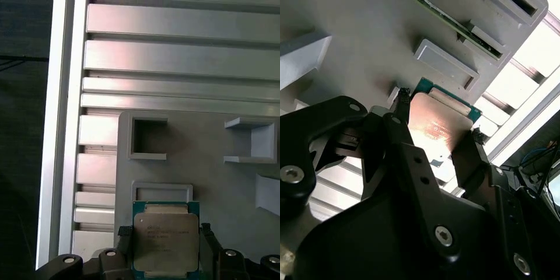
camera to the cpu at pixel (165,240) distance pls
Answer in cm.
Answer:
14.8
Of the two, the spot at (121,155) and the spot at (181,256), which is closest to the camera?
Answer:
spot at (181,256)
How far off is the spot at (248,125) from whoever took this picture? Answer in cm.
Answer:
20.3
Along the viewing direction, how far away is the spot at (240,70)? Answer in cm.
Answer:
23.9
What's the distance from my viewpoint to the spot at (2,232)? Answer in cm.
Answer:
109.9
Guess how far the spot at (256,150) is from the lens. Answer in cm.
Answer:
21.6
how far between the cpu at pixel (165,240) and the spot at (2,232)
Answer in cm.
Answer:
121.5
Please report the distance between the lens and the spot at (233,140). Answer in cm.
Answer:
22.9
